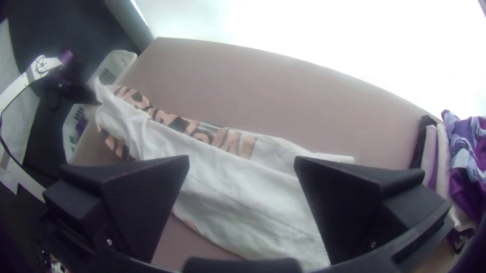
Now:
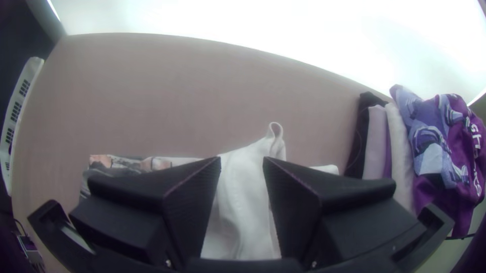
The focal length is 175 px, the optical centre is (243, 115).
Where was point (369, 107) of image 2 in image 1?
[426, 126]
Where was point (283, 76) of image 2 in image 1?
[371, 99]
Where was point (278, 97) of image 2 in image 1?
[368, 113]
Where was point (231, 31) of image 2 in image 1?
[332, 58]
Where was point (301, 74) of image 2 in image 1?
[383, 98]
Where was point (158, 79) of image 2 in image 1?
[281, 90]
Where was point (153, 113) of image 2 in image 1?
[279, 115]
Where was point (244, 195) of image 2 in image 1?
hidden
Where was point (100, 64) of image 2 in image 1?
[218, 69]
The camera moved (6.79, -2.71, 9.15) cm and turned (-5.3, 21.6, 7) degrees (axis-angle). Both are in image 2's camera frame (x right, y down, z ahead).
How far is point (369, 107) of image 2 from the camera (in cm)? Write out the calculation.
In image 1: (426, 126)
Lens distortion: too large to triangulate
Depth ~ 19.8 cm
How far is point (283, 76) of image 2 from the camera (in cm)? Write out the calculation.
In image 1: (371, 99)
Lens distortion: too large to triangulate
Depth ~ 24.7 cm
